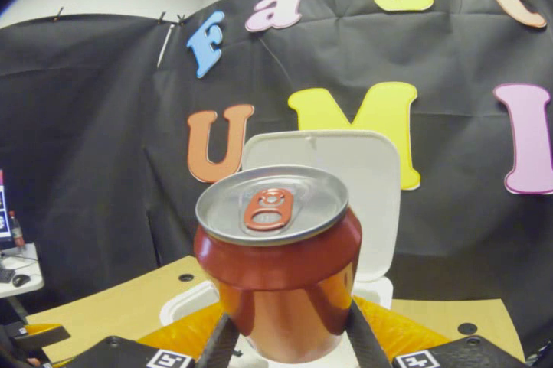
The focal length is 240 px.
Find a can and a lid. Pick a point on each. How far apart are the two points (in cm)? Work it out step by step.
Can: pixel (277, 237), depth ≈ 7.2 cm
Lid: pixel (273, 205), depth ≈ 8.9 cm
Offset in the image plane ≈ 1.1 cm
Depth offset = 8.9 - 7.2 = 1.7 cm
Total distance = √(offset in the image plane² + depth offset²) = √(1.1² + 1.7²) = 2.0 cm
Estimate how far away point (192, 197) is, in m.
0.894
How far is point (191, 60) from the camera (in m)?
0.879
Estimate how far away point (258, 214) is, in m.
0.084
